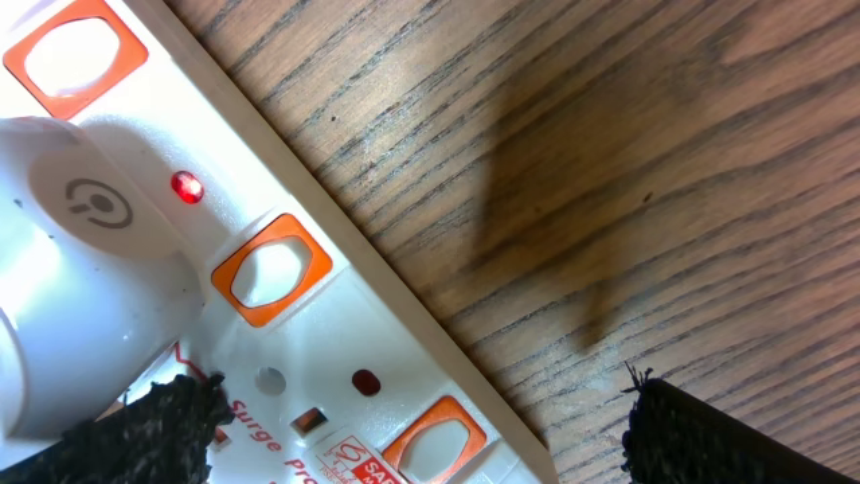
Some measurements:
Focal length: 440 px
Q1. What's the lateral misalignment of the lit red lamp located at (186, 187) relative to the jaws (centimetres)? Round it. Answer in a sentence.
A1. The sideways correction needed to align the end effector with the lit red lamp located at (186, 187) is 5 cm to the left.

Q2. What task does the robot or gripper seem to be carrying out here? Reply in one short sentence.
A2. It seems to be plugging a white adapter into a power strip or unplugging it.

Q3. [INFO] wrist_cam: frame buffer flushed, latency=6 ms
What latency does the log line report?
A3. 6 ms

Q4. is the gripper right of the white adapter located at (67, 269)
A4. Yes

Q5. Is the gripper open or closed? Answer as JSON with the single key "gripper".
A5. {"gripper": "open"}

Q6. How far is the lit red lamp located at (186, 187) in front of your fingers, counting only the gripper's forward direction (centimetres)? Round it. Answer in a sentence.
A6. Ignoring sideways offset, the lit red lamp located at (186, 187) is ahead of the fingertips along the gripper's pointing direction by 1 cm.

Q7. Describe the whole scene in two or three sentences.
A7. A white surge protector with orange-framed switches lies on a wooden surface with a visible grain. A white plug-in adapter with a round grey logo sits on it at the left, near a glowing red light. Two dark, rough-textured gripper fingers reach in from the bottom of the view.

